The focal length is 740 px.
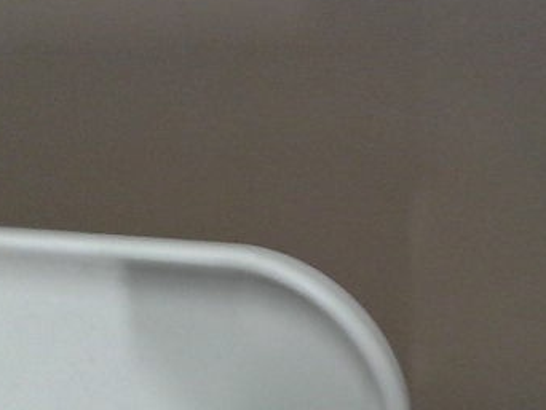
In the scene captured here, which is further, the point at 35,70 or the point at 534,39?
the point at 35,70

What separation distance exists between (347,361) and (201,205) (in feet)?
0.293

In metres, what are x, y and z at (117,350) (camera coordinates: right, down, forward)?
(-0.041, 0.038, 0.197)

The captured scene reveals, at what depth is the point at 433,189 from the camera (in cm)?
21.9

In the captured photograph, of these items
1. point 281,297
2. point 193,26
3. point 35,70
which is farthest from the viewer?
point 35,70

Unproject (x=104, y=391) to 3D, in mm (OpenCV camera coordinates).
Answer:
(-44, 49, 198)

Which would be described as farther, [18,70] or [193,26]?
[18,70]

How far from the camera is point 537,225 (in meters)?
0.209

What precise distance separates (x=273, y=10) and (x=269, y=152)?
0.044 metres

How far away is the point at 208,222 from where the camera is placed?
25.2 cm

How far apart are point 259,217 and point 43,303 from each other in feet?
0.242

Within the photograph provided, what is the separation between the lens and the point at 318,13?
8.81 inches

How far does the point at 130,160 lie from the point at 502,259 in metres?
0.129

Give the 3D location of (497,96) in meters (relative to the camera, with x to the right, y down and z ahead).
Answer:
(0.064, -0.031, 0.207)

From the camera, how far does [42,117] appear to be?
27.2 centimetres

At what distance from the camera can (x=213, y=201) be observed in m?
0.250

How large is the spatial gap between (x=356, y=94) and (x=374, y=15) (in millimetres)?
24

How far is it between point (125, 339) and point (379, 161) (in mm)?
90

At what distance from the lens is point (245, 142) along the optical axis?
0.792 feet

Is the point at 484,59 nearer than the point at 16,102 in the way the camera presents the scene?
Yes

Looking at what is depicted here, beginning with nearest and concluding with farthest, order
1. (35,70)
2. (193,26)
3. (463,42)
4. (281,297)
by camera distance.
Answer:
(281,297), (463,42), (193,26), (35,70)

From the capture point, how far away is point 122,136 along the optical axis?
10.23 inches

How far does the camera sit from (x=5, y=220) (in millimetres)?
287
